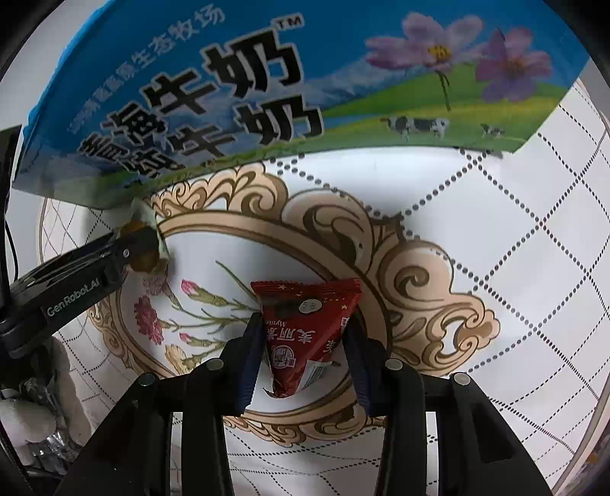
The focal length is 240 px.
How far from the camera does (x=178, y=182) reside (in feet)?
0.448

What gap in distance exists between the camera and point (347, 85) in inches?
2.49

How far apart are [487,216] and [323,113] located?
10.0cm

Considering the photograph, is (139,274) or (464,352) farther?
(139,274)

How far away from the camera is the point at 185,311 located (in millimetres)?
153

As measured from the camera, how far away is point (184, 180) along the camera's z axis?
13.5cm

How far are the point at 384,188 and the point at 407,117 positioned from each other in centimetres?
4.1

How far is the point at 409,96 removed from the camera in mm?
65

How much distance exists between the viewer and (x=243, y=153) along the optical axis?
0.110 meters

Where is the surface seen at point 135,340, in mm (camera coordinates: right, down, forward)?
(-167, 81, 179)

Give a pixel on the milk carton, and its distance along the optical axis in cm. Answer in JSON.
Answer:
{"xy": [267, 95], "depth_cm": 6.8}

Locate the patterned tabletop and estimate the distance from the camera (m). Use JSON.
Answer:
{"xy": [496, 236], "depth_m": 0.098}

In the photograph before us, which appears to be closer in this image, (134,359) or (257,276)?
(257,276)

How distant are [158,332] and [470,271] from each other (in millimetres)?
232

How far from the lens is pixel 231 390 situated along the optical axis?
0.066 metres

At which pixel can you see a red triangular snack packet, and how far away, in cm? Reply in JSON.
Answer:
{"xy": [305, 321], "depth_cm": 10.3}

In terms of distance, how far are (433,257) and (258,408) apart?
0.519 ft

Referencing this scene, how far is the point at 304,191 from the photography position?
0.397 ft

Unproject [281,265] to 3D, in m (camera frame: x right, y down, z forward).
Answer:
(-0.013, 0.004, 0.129)

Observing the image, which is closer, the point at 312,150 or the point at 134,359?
the point at 312,150
